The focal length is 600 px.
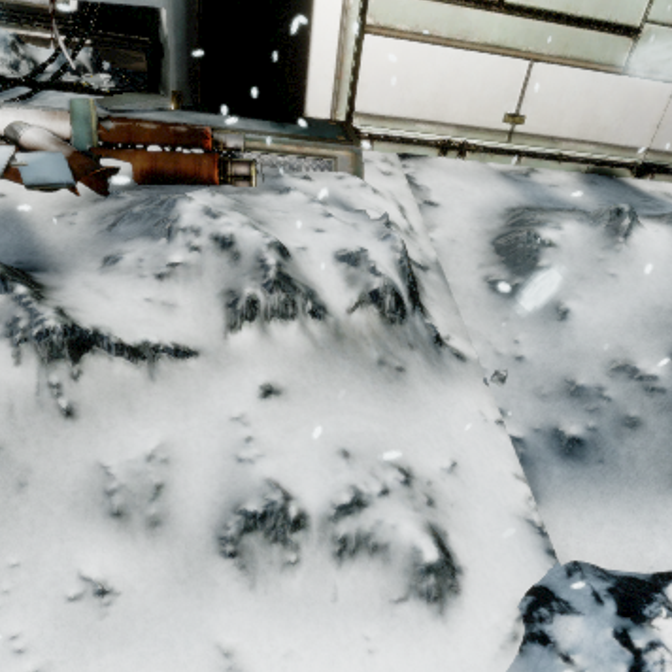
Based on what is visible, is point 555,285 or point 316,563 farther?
point 555,285

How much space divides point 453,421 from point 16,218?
3.51m

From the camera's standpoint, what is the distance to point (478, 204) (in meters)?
6.37

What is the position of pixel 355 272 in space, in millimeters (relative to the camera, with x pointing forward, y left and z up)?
(4187, -144, 385)

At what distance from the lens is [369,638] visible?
285 centimetres

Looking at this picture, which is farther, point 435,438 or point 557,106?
point 557,106

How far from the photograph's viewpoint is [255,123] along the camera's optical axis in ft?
21.0

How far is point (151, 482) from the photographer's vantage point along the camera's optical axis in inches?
122

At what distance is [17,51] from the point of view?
6.58 metres

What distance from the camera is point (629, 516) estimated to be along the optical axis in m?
3.70

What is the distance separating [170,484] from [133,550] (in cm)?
38

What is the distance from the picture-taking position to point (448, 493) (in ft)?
11.6

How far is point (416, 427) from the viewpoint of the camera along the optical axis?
152 inches

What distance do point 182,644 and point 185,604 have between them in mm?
188

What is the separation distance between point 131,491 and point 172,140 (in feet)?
12.1

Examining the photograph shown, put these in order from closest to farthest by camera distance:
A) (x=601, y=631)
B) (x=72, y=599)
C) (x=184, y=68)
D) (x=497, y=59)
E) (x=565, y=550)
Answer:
(x=72, y=599)
(x=601, y=631)
(x=565, y=550)
(x=184, y=68)
(x=497, y=59)

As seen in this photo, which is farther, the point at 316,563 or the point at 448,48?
the point at 448,48

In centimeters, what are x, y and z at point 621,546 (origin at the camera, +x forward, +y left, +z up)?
(354, -181, -133)

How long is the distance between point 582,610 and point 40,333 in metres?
3.26

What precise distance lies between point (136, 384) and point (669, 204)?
6.34 metres

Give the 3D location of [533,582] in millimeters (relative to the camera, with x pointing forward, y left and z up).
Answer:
(3291, -1161, -1450)

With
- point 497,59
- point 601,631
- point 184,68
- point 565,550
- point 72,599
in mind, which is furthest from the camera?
point 497,59

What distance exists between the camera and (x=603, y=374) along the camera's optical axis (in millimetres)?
4456
